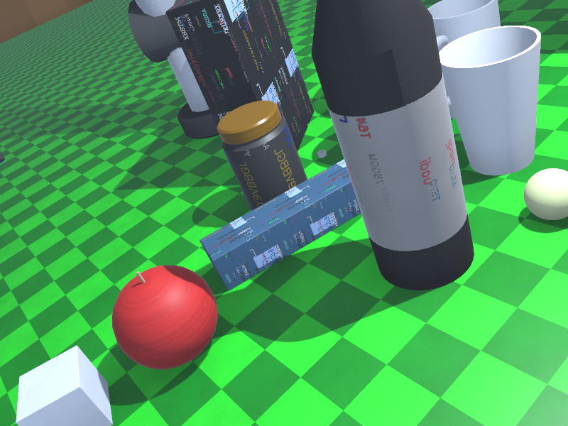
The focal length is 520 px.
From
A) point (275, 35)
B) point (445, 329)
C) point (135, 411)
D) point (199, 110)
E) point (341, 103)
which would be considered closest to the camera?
point (341, 103)

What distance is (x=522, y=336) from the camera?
13.08 inches

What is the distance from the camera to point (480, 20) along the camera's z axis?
51.0 centimetres

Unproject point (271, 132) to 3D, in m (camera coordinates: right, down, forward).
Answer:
(-0.012, -0.077, 0.494)

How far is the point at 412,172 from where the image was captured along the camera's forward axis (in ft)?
1.095

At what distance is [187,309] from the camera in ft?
1.240

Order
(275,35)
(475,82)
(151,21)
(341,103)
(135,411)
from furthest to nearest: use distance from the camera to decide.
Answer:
(151,21) → (275,35) → (475,82) → (135,411) → (341,103)

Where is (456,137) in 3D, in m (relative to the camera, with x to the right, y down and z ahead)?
(0.182, -0.080, 0.550)

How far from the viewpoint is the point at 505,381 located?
0.311 m

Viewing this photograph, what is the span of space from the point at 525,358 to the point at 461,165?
232mm

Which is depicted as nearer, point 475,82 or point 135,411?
point 135,411

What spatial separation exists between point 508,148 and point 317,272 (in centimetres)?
19.9

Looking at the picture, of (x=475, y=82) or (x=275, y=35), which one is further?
(x=275, y=35)

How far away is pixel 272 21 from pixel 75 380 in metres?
0.451

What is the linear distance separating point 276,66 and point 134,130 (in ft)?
1.323

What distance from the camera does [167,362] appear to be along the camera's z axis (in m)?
0.382

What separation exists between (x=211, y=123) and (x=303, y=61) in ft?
0.832

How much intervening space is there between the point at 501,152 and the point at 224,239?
0.257 meters

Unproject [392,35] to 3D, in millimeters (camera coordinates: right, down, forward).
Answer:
(60, -99, 289)

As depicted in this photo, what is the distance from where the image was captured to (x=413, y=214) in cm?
35.2

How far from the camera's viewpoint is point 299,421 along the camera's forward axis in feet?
1.103

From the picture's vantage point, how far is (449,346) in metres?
0.344

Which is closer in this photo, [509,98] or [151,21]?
[509,98]
